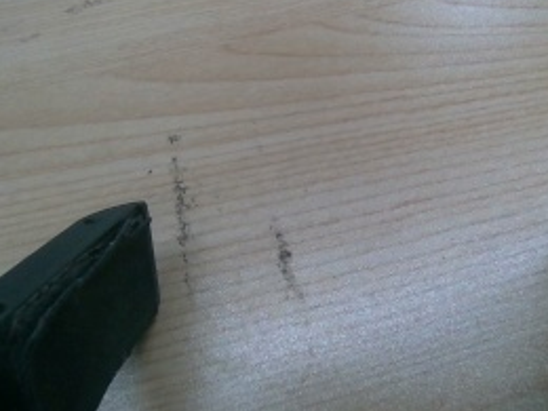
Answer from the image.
Question: What's the depth to the spot at (x=428, y=327)?
Options: 9.4 centimetres | 2.2 centimetres | 4.6 centimetres
Answer: 9.4 centimetres

Question: what's the real distance the spot at (x=186, y=407) to the spot at (x=211, y=17)
Options: 28.9 centimetres | 17.4 centimetres | 10.4 centimetres | 48.0 centimetres
Answer: 10.4 centimetres

Question: Pick the farther one: the spot at (x=211, y=17) or the spot at (x=186, y=407).
Options: the spot at (x=186, y=407) | the spot at (x=211, y=17)
Answer: the spot at (x=211, y=17)

Question: Give the depth of the spot at (x=216, y=230) relative to the camera.
Options: 3.3 centimetres | 6.0 centimetres | 10.9 centimetres
Answer: 10.9 centimetres

Question: What is the distance between the camera and the spot at (x=338, y=138)?
Options: 11.5 centimetres | 6.8 centimetres
Answer: 11.5 centimetres

Question: Is the spot at (x=498, y=374) in excess of 4 centimetres from the lens?
Options: Yes | No
Answer: Yes

